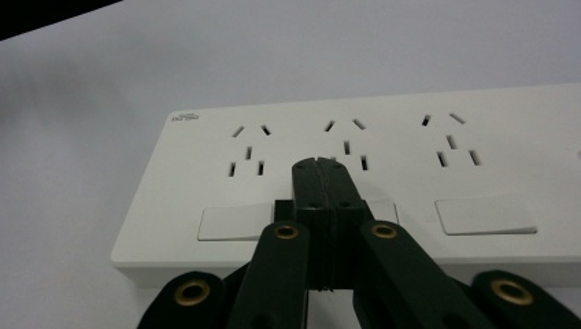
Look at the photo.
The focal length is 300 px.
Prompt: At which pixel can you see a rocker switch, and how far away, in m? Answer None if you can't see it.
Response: <232, 222>, 0.112 m

